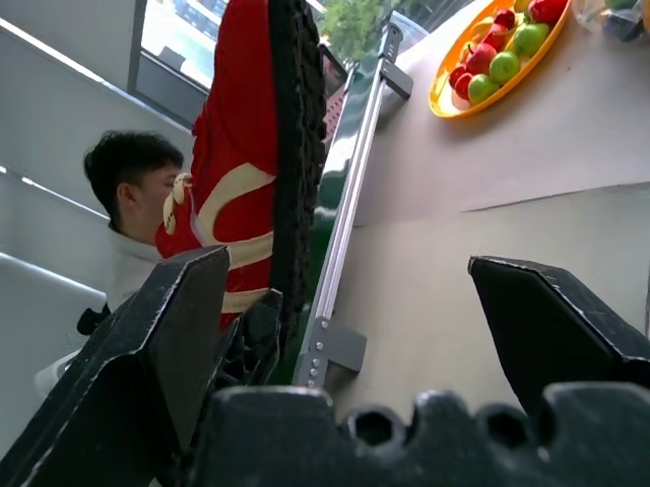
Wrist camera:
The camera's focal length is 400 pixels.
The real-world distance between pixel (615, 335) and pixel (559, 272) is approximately 1.7 centimetres.
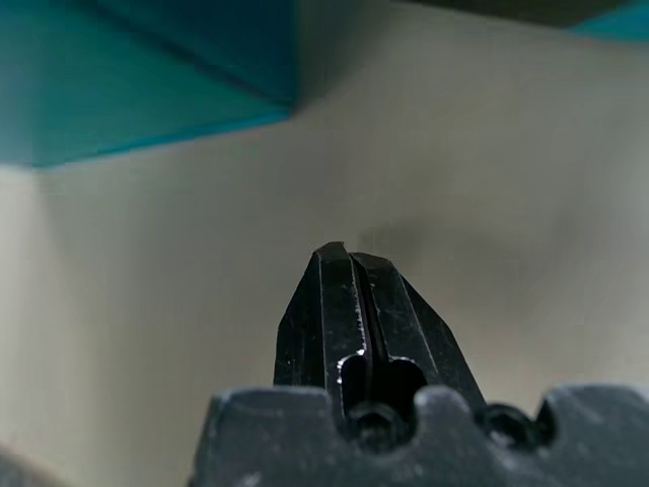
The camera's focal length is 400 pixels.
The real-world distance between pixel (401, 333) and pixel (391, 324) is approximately 0.2 centimetres.
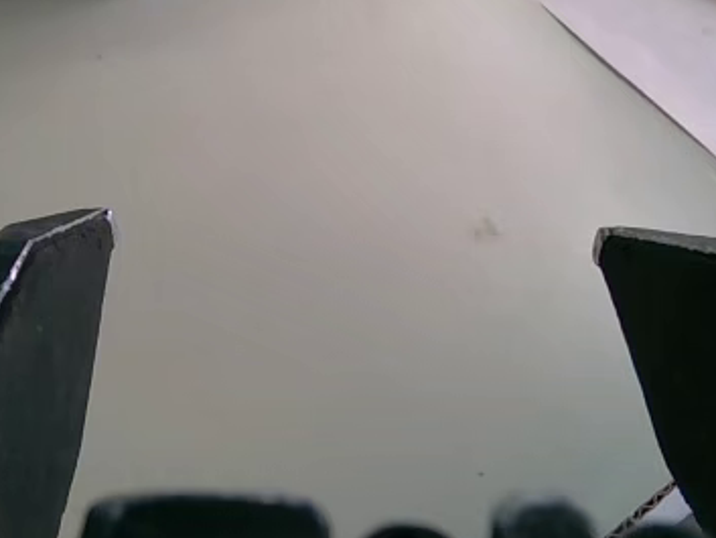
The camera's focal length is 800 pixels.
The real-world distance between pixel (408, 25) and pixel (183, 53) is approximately 10.7 centimetres.
